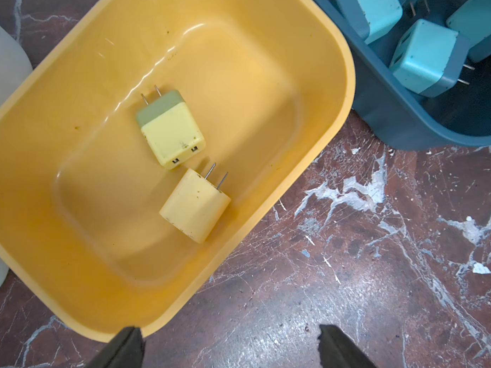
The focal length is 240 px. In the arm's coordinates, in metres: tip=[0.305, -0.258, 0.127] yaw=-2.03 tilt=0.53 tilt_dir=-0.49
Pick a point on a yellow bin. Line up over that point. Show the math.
Yellow bin: pixel (38, 139)
Where the gripper would land: (227, 273)
Offset right in the picture: about -0.141 m
Offset up in the picture: about 0.100 m
Picture right, in the arm's axes = (cos(yaw), sin(yaw)) = (cos(-2.03), sin(-2.03)) = (-0.443, -0.896)
Picture up, in the arm's axes = (-sin(yaw), cos(yaw)) = (0.896, -0.443)
Move = offset right * picture right + offset up * picture up = -0.141 * (-0.443, -0.896) + 0.100 * (0.896, -0.443) = (0.152, 0.082) m
New position = tip + move = (0.305, -0.258) + (0.152, 0.082) = (0.457, -0.176) m
Length of the move = sqrt(0.152^2 + 0.082^2) = 0.173 m
Lined up already (within 0.02 m)? 0.173 >= 0.02, so no
